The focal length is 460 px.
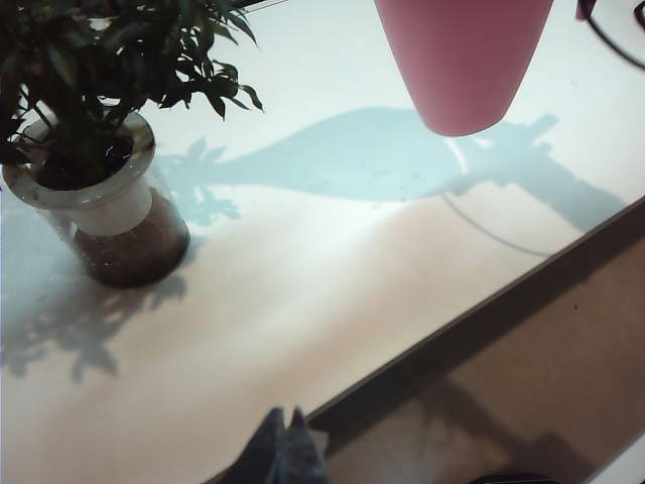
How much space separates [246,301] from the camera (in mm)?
440

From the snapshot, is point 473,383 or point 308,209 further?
point 473,383

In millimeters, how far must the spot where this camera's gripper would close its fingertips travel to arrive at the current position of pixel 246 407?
317

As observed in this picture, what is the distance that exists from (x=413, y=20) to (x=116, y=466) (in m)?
0.398

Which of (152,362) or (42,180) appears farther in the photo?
(152,362)

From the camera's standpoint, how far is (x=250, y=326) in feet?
1.403

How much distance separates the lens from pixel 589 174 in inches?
21.23

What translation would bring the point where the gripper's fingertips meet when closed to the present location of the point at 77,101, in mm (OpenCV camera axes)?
(-159, -132, 209)

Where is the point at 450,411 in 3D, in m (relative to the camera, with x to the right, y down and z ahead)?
(0.267, 0.376, 1.023)

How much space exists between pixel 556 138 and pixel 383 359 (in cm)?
36.6

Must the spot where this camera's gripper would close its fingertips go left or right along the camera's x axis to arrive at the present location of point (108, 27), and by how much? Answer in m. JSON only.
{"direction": "left", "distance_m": 0.127}

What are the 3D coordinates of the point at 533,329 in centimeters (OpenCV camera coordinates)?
(50.1, 21.3, 113.7)

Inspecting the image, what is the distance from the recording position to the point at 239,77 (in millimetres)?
618

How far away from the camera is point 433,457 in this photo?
97.3cm

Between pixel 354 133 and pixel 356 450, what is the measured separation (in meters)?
0.706

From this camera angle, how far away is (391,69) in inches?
25.02

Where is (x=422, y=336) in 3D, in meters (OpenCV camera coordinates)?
(0.085, 0.087, 0.427)

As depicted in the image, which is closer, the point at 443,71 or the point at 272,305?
the point at 443,71

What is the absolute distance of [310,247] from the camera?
0.476m

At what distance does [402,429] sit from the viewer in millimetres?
1001

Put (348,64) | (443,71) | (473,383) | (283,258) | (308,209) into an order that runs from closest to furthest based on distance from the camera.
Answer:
(443,71) < (283,258) < (308,209) < (348,64) < (473,383)

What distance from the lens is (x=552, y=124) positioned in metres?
0.584

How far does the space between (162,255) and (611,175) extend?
0.508 metres

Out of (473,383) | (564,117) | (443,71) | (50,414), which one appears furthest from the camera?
(473,383)

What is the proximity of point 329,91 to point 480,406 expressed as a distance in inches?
30.91

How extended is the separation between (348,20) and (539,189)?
38.6 cm

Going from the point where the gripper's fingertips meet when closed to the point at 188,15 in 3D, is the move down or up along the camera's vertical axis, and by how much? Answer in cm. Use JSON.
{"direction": "up", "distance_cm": 18.1}
